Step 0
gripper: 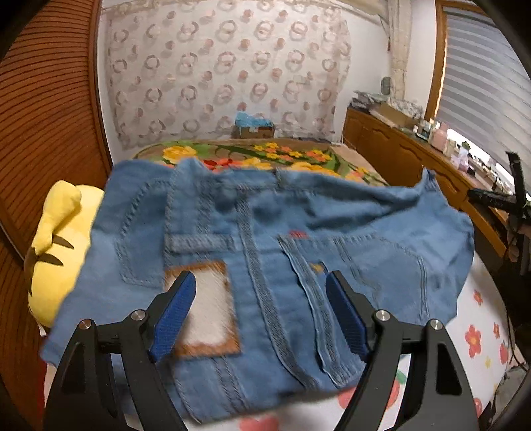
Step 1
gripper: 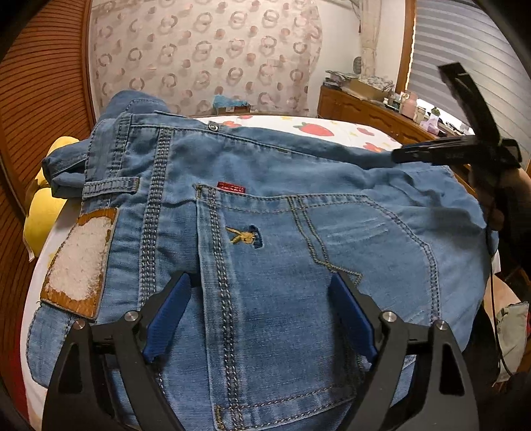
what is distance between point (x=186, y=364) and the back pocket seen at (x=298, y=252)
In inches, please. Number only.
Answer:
3.3
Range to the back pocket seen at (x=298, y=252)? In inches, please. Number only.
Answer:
4.6
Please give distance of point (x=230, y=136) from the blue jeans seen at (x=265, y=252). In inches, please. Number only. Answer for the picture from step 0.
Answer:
69.6
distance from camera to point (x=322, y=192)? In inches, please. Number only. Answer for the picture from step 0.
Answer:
8.7
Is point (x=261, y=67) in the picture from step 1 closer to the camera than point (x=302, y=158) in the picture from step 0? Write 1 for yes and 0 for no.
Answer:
0
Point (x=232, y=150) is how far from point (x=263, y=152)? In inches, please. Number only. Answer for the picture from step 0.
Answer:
6.5
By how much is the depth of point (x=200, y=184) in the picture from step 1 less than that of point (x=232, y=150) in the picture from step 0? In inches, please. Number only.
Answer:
36.9
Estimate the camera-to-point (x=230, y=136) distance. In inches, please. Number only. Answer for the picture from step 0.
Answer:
67.9
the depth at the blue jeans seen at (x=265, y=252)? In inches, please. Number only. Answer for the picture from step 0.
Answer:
6.8
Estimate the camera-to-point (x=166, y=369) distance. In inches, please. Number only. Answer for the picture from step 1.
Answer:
2.6
